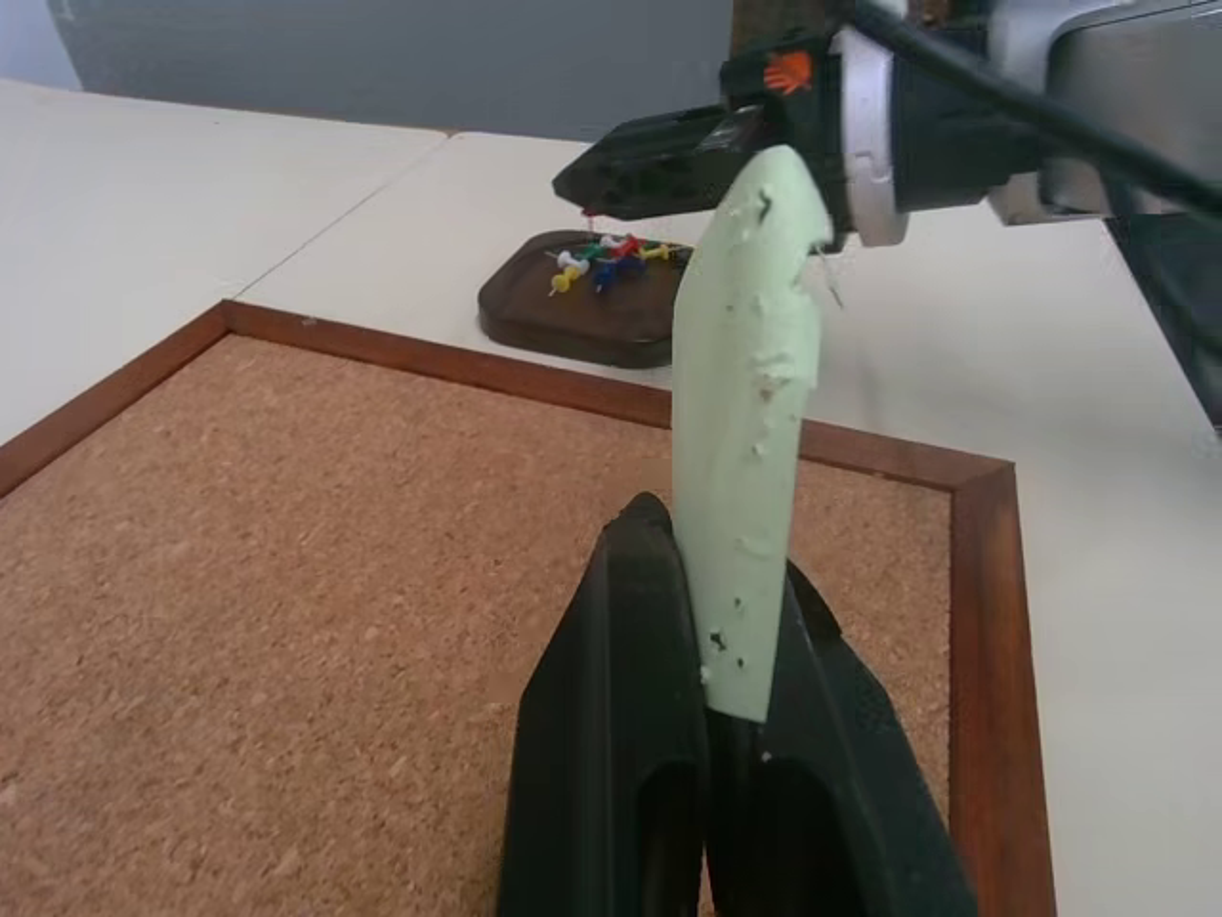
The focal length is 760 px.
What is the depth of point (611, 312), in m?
0.299
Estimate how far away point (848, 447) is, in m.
0.234
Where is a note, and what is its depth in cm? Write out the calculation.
Pixel: (755, 438)
Edges: (713, 709), (763, 152)
Span in pixels = √((763 − 713)² + (709 − 152)²) = 559 px
True span ≈ 5.1 cm
Distance = focal length × true span / span in pixels = 760 × 5.1 / 559 = 6.9 cm
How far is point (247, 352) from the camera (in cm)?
27.6
